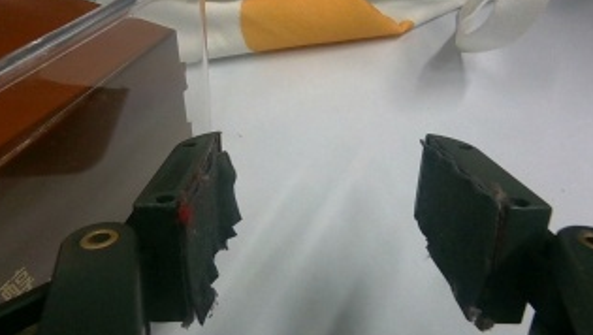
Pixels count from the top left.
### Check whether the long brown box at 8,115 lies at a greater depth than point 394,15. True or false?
False

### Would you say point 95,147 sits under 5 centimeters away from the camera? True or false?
False

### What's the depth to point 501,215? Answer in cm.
Around 7.0 centimeters

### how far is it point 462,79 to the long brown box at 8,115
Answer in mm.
Around 191 millimeters

